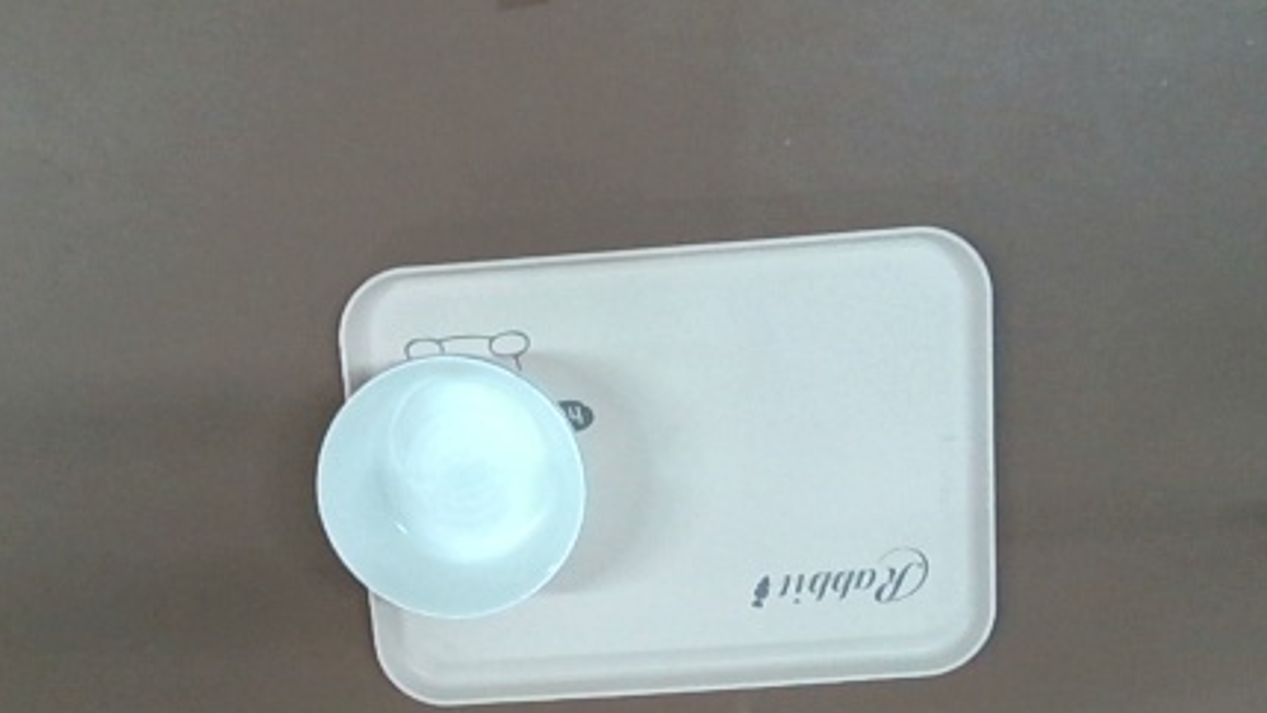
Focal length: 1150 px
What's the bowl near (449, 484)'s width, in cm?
12.0 cm
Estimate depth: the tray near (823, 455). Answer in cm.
55.0 cm
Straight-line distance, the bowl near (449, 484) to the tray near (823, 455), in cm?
18.0 cm
